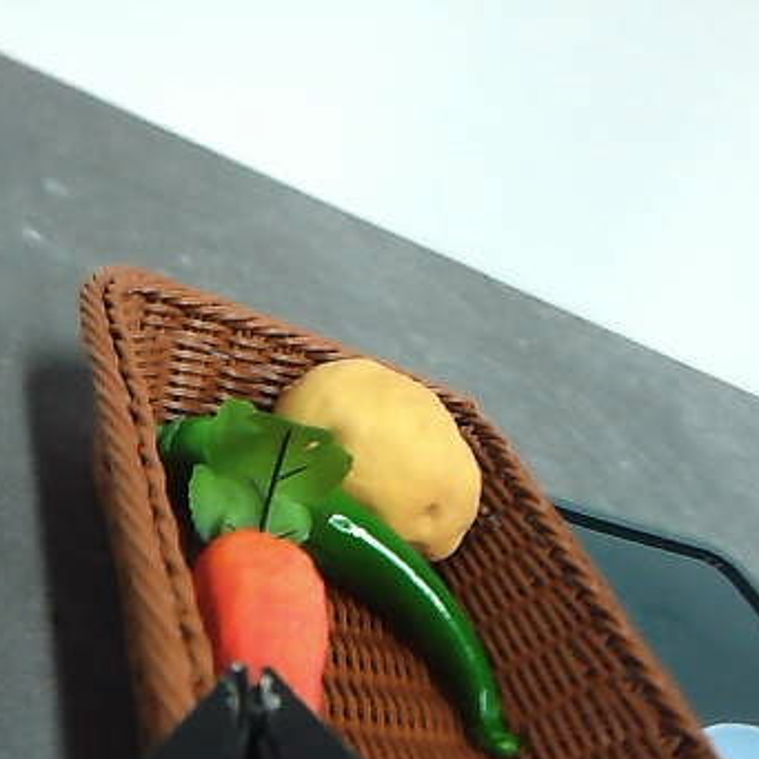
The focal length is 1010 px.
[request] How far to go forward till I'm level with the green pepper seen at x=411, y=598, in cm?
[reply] 20.7 centimeters
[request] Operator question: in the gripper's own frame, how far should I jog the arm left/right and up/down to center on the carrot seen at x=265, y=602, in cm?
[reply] right: 0.4 centimeters, then down: 5.5 centimeters
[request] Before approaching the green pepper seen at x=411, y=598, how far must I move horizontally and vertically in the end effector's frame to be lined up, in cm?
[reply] right: 5.7 centimeters, then down: 8.7 centimeters
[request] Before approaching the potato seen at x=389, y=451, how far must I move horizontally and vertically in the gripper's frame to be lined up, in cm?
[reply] right: 5.0 centimeters, then down: 4.1 centimeters
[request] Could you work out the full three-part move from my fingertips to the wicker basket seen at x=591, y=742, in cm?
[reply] right: 11.3 centimeters, then down: 12.2 centimeters, then forward: 17.2 centimeters
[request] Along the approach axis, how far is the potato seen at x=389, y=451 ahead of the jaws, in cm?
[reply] 23.6 centimeters
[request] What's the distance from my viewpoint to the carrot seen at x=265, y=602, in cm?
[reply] 28.3 centimeters
